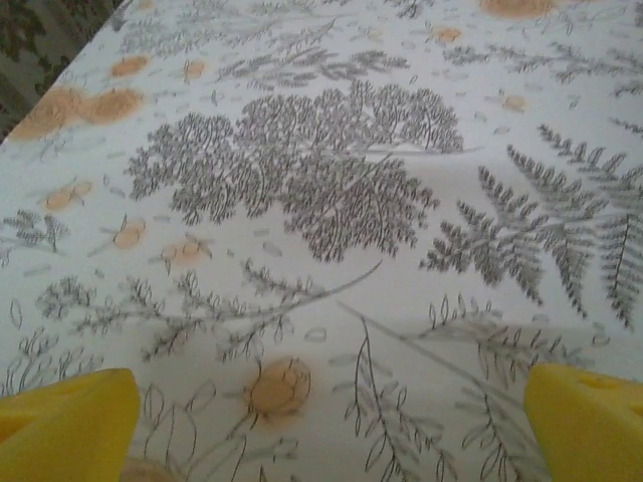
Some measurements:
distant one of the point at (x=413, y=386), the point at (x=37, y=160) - The point at (x=37, y=160)
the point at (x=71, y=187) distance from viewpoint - 184 mm
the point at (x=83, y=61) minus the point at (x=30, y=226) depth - 77 mm
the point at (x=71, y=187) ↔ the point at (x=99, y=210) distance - 26 mm
